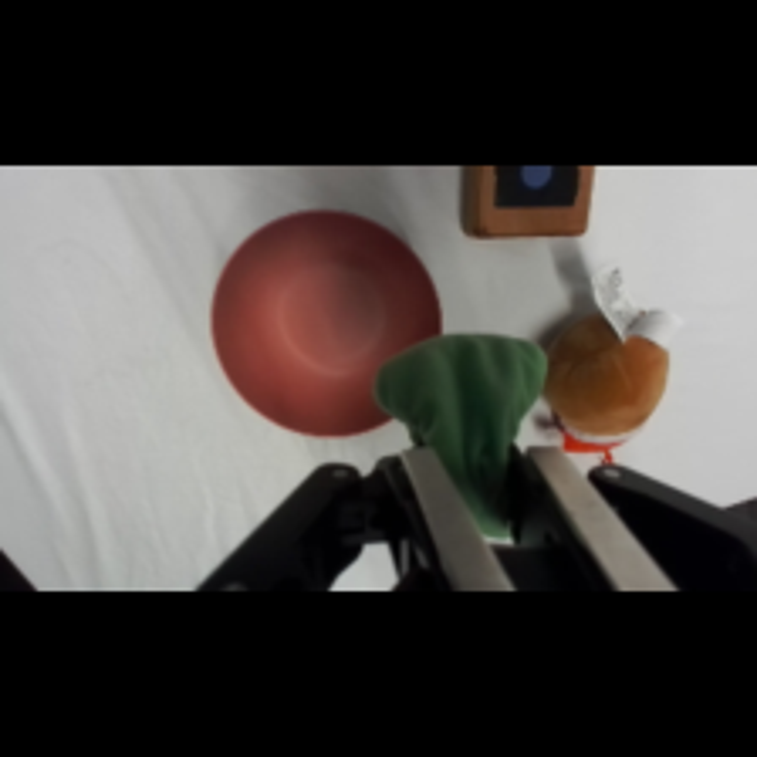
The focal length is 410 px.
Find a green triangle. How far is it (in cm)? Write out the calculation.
Pixel: (468, 410)
Endpoints: (390, 415), (515, 441)
Size in the image = √((515 − 390)² + (441 − 415)²) = 128 px
Physical size ≈ 4.2 cm
Depth = focal length × physical size / size in the image = 410 × 4.2 / 128 = 13.5 cm
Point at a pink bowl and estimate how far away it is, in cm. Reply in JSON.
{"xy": [326, 319], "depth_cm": 35.8}
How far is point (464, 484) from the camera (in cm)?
12.4
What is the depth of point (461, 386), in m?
0.133
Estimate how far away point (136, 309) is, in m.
0.354
